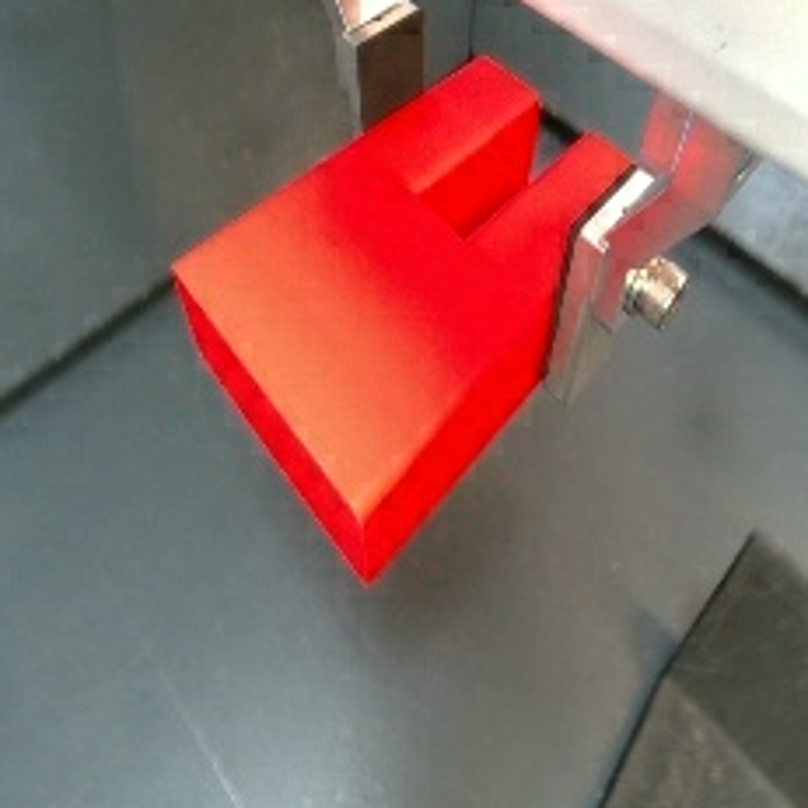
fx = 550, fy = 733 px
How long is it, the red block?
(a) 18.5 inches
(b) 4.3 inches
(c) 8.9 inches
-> (b) 4.3 inches
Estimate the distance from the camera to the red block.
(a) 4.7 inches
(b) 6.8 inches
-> (a) 4.7 inches
